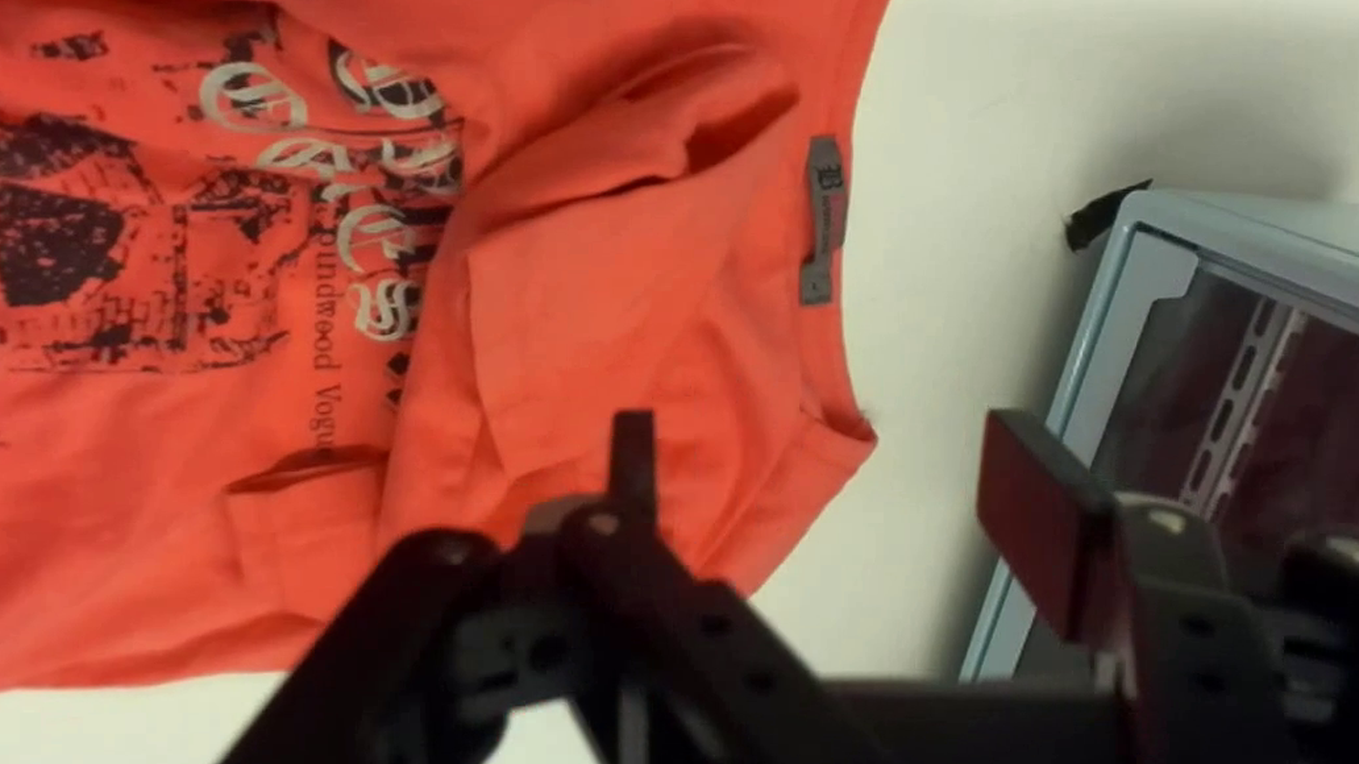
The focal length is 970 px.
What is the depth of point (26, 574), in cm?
31.3
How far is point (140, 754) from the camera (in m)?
0.37
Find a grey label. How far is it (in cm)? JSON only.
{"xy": [826, 177], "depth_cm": 35.6}
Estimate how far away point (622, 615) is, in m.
0.10
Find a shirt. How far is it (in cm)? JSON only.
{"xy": [299, 163], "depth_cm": 26.6}
